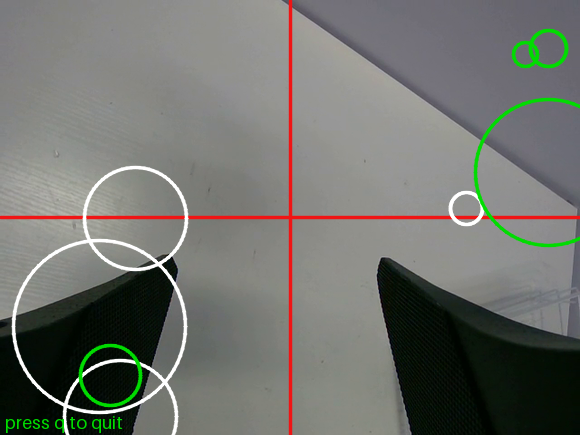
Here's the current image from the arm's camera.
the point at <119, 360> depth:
0.102 metres
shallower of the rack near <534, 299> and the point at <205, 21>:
The point at <205, 21>
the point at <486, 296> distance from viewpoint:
0.604 metres
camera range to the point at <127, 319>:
0.107 metres
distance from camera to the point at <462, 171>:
0.593 metres
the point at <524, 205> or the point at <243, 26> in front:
The point at <243, 26>
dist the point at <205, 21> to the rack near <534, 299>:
0.741 metres
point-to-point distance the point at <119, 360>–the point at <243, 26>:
0.409 metres
